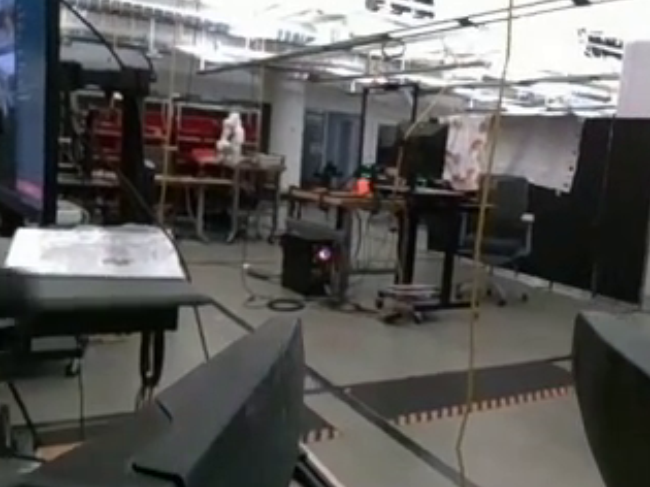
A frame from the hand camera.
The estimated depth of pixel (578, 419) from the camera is 3.27 metres.
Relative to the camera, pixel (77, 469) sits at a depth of 0.06 metres.
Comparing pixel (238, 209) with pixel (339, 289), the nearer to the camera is pixel (339, 289).
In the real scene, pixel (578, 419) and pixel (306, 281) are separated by 2.31 metres, point to point.
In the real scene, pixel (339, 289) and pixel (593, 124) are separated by 2.40 metres, point to point.
